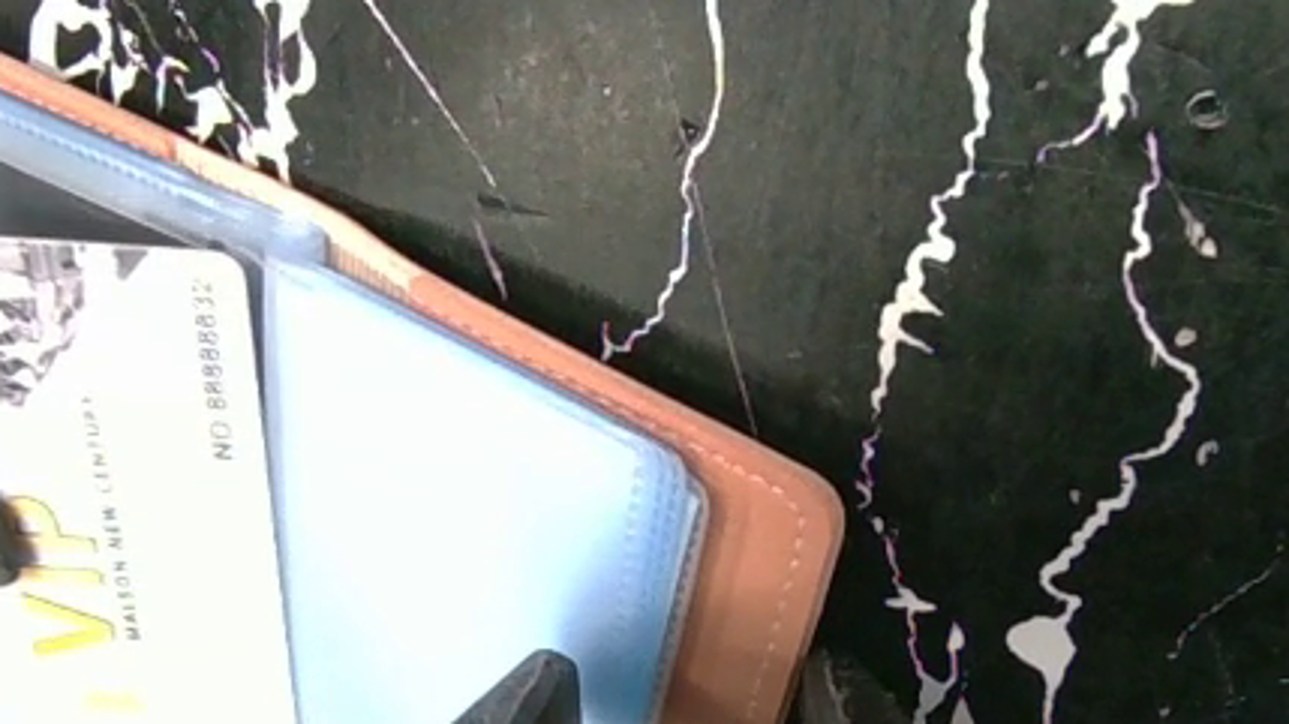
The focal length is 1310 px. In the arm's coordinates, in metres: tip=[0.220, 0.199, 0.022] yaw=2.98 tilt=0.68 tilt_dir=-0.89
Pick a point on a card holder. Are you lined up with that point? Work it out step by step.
Card holder: pixel (488, 518)
Where the gripper would land, going straight down: (681, 678)
Error right in the image ≈ -0.025 m
Error up in the image ≈ 0.015 m
Image right, in the arm's axes = (cos(yaw), sin(yaw)) = (cos(2.98), sin(2.98)) = (-0.987, 0.161)
Image up, in the arm's axes = (-sin(yaw), cos(yaw)) = (-0.161, -0.987)
Move = error right · image right + error up · image up = -0.025 · (-0.987, 0.161) + 0.015 · (-0.161, -0.987) = (0.022, -0.019) m
Goal = tip + move = (0.220, 0.199) + (0.022, -0.019) = (0.242, 0.180) m
Length of the move = √(0.022² + (-0.019)²) = 0.029 m
Lined up (within 0.02 m)? 0.029 ≥ 0.02, so no
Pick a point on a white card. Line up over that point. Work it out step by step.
White card: pixel (34, 358)
Where the gripper would land, going straight down: (681, 678)
Error right in the image ≈ -0.083 m
Error up in the image ≈ 0.030 m
Image right, in the arm's axes = (cos(yaw), sin(yaw)) = (cos(2.98), sin(2.98)) = (-0.987, 0.161)
Image up, in the arm's axes = (-sin(yaw), cos(yaw)) = (-0.161, -0.987)
Move = error right · image right + error up · image up = -0.083 · (-0.987, 0.161) + 0.030 · (-0.161, -0.987) = (0.077, -0.043) m
Goal = tip + move = (0.220, 0.199) + (0.077, -0.043) = (0.297, 0.156) m
Length of the move = √(0.077² + (-0.043)²) = 0.088 m
Already lined up (within 0.02 m)? 0.088 ≥ 0.02, so no
